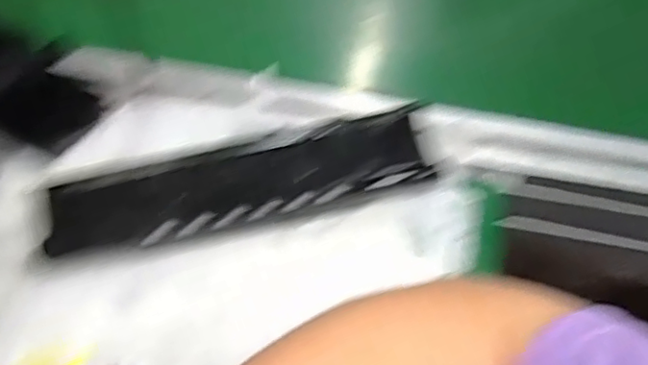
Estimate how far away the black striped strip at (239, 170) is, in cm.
38.7
